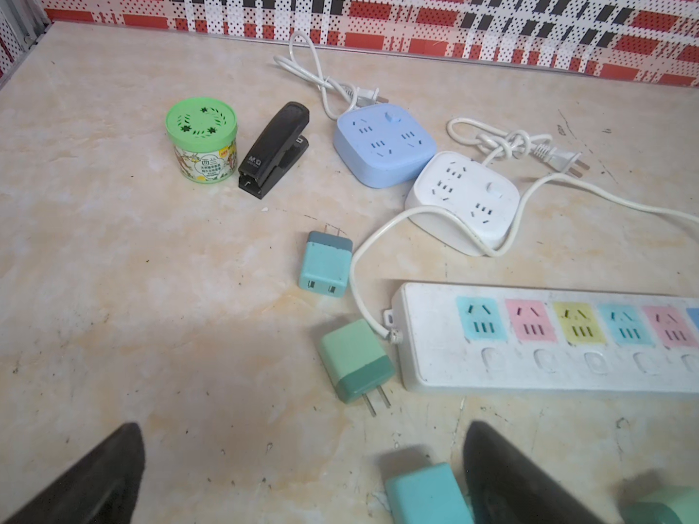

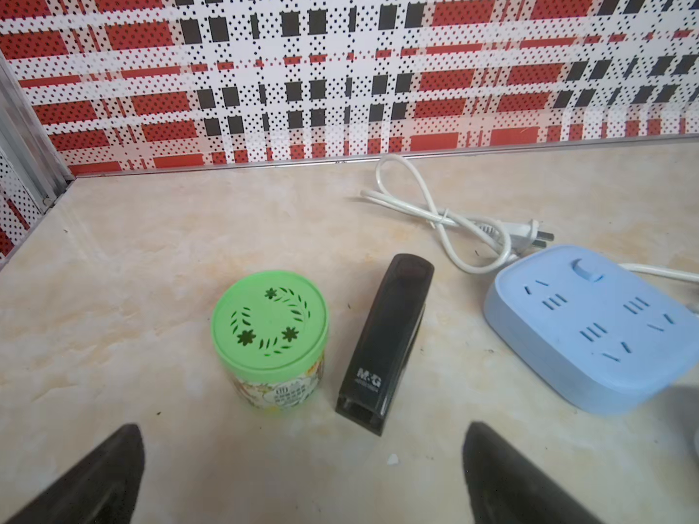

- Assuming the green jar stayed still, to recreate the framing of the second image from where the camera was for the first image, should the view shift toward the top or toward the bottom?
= toward the top
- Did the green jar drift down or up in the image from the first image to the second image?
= down
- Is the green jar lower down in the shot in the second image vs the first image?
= yes
